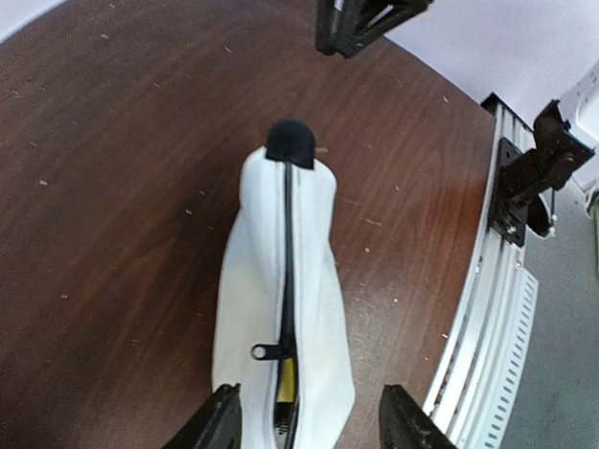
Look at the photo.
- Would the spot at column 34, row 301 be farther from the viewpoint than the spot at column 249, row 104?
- no
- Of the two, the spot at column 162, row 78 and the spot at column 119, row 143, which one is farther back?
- the spot at column 162, row 78
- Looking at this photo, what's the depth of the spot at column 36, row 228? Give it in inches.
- ~8.8 in
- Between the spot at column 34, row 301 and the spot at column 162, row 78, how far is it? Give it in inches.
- ~10.4 in
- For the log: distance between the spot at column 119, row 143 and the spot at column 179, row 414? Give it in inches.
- ~9.8 in
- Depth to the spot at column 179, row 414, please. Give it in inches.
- ~8.0 in
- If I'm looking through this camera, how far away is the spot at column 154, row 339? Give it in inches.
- ~8.7 in
